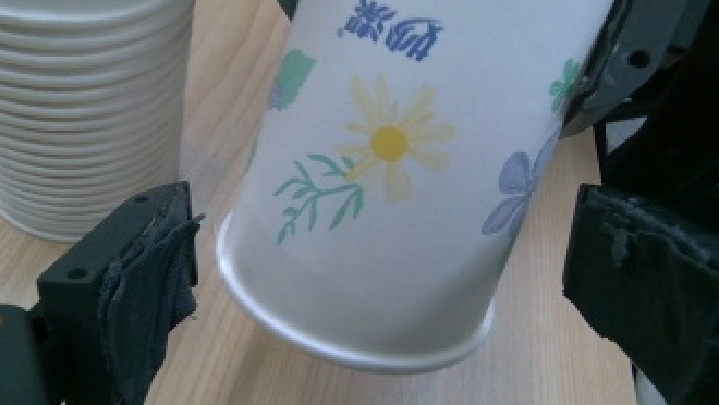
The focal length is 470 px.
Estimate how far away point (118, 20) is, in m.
0.110
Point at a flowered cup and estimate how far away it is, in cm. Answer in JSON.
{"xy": [443, 31], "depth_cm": 7.0}
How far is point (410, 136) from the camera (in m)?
0.076
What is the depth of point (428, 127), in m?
0.075
